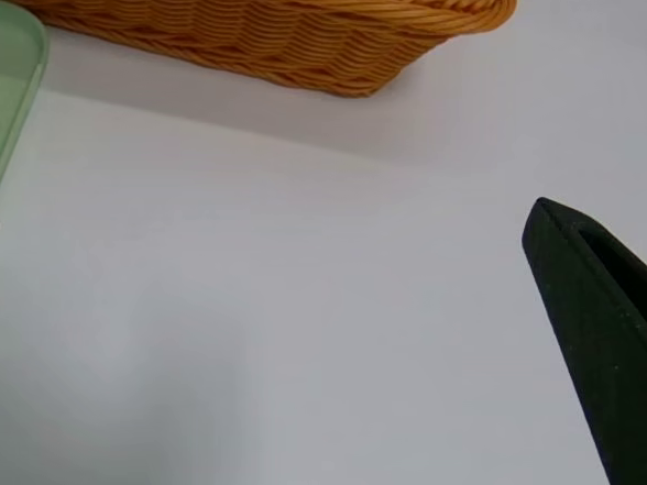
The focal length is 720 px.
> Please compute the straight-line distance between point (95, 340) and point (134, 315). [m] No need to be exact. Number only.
0.02
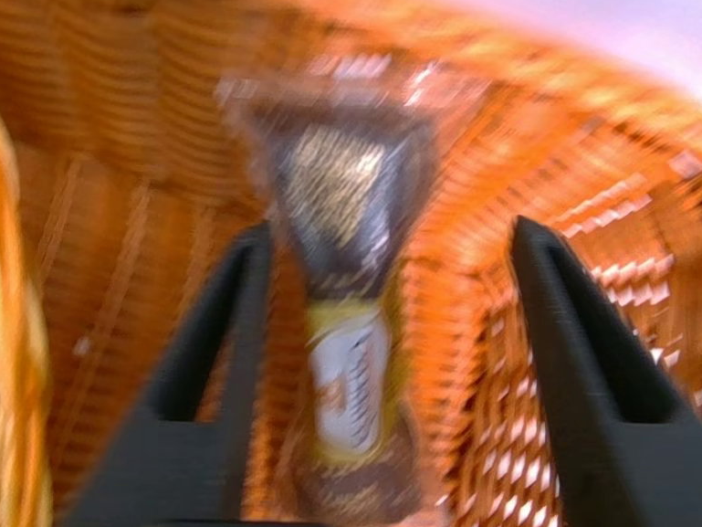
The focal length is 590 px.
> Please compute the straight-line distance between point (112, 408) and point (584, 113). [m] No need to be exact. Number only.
0.15
